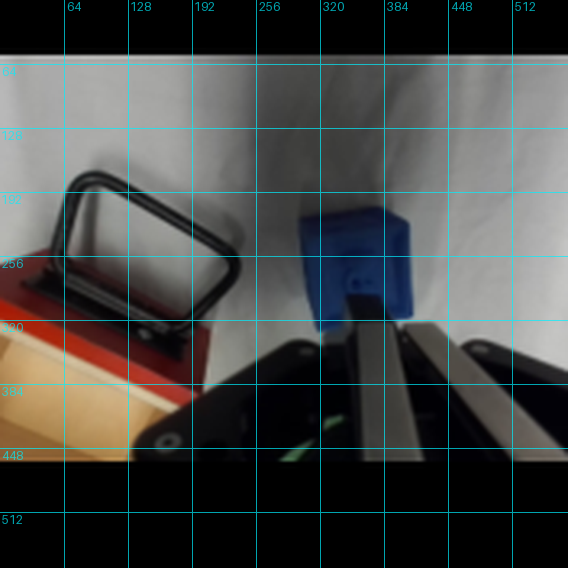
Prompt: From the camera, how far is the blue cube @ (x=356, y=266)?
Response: approx. 8.2 inches

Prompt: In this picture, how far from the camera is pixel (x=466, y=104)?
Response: approx. 9.3 inches

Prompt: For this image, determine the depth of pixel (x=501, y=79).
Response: approx. 9.1 inches

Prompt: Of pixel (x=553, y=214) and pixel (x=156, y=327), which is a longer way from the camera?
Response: pixel (x=553, y=214)

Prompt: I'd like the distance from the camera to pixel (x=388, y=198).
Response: approx. 9.9 inches

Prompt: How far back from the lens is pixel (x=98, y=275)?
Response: approx. 9.9 inches

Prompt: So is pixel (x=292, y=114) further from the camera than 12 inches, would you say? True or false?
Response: false

